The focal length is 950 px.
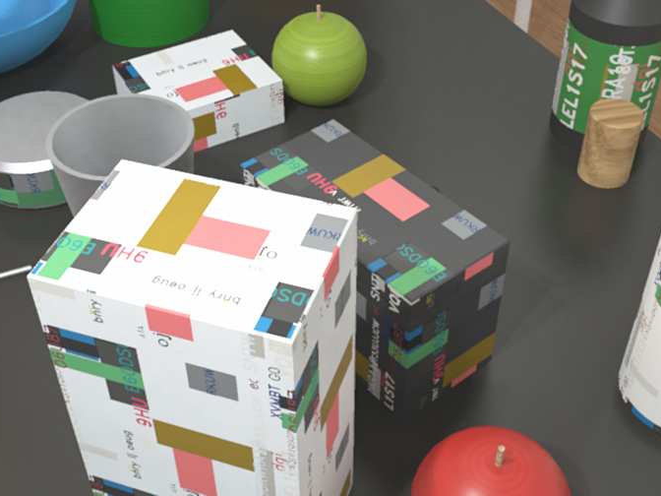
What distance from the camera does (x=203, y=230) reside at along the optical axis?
0.315 m

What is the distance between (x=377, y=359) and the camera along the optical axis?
1.483 feet

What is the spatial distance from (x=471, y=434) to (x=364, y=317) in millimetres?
82

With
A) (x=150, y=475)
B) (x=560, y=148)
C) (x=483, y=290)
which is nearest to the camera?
(x=150, y=475)

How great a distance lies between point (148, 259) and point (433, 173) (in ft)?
1.068

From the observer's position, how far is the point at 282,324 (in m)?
0.284

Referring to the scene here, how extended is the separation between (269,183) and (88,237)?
0.161m

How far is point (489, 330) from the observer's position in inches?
18.41

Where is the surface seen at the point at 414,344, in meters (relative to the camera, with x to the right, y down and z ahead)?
(0.037, 0.043, 0.426)

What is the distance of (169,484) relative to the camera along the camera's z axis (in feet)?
1.175

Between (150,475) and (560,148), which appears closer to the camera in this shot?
(150,475)

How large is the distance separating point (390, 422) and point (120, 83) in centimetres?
31.1

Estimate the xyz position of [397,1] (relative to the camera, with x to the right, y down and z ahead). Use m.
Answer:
(0.054, -0.198, 0.767)

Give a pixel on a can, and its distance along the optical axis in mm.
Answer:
(20, 150), 566 mm

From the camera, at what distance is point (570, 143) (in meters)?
0.618

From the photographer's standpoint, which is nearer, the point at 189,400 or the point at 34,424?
the point at 189,400

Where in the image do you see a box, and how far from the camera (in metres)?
[401, 265], 0.420 metres

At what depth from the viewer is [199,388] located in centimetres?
31.0

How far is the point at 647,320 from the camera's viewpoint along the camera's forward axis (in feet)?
1.399
